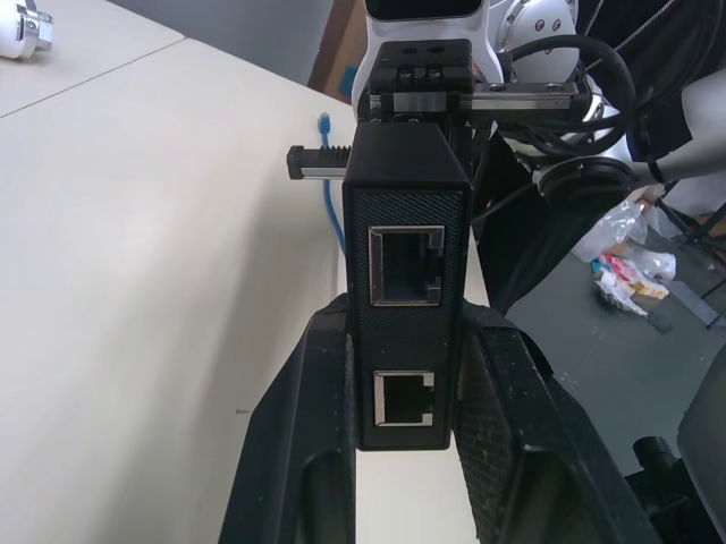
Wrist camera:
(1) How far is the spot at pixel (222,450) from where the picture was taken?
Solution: 0.198 m
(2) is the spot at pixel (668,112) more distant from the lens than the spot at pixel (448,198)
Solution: Yes
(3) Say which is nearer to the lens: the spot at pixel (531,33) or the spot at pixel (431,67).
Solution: The spot at pixel (431,67)
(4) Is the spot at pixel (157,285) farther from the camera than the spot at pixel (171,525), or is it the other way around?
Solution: The spot at pixel (157,285)
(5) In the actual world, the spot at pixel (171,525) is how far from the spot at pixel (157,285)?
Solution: 0.131 m
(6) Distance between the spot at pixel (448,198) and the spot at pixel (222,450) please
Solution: 0.173 m
